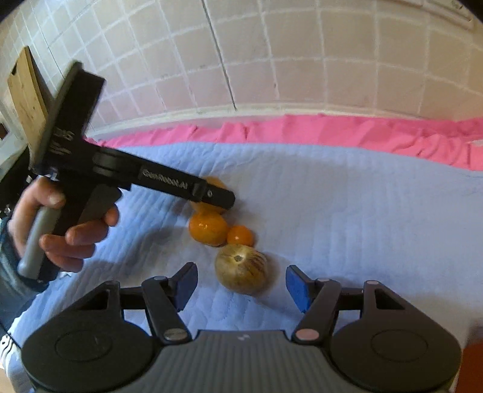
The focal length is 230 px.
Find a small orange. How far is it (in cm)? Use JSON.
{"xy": [240, 236], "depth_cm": 20.7}
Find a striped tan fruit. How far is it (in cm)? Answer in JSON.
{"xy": [241, 273], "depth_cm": 13.1}
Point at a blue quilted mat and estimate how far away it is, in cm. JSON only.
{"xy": [347, 211], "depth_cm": 21.8}
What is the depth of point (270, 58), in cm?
27.3
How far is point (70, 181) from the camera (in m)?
0.135
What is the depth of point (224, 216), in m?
0.245
